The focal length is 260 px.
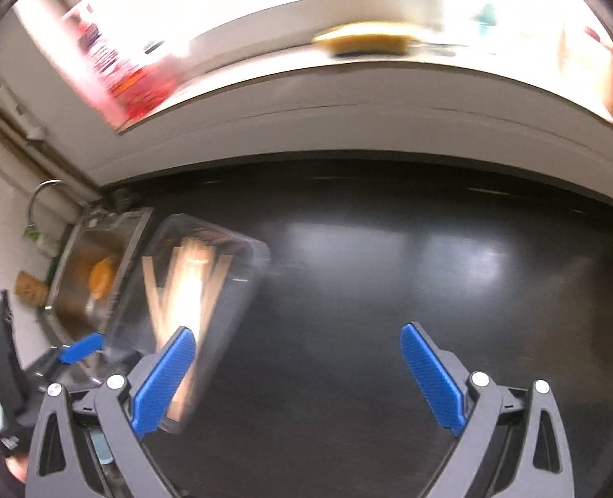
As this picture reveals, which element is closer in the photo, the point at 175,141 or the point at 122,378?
the point at 122,378

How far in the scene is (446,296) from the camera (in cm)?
24.9

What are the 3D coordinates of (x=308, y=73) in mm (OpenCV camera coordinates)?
(3, -195, 233)

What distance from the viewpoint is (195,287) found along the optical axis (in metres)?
0.330

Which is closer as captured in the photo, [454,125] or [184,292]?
[454,125]

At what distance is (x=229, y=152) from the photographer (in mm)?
382

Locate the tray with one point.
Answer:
(253, 267)

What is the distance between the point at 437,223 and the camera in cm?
29.0

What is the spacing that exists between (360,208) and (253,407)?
28.3 cm

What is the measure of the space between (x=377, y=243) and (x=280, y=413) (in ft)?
0.755

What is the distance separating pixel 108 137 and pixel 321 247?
0.490m

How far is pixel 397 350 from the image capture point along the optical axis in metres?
0.240

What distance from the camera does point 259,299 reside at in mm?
309

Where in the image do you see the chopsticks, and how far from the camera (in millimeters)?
(187,292), 325 millimeters

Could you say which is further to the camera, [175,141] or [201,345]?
[175,141]

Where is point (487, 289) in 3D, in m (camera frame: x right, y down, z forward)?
(0.211, 0.045, 0.237)

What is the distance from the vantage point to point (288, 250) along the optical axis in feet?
1.080

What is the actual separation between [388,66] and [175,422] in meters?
0.458

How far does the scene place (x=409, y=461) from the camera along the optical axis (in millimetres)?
178
